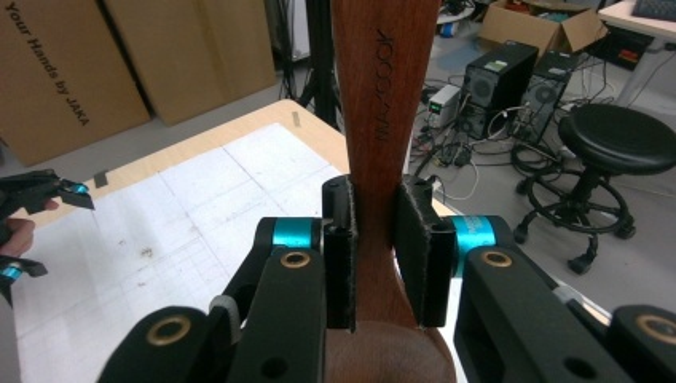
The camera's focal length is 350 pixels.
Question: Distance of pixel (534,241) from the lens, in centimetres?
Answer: 129.1 cm

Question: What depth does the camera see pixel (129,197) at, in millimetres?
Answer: 606 mm

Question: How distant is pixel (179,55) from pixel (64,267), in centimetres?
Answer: 153.9 cm

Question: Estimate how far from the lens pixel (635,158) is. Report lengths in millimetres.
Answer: 871 mm

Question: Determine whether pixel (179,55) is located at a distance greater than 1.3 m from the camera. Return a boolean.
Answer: true

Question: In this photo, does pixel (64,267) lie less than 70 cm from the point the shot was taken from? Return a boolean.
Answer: true

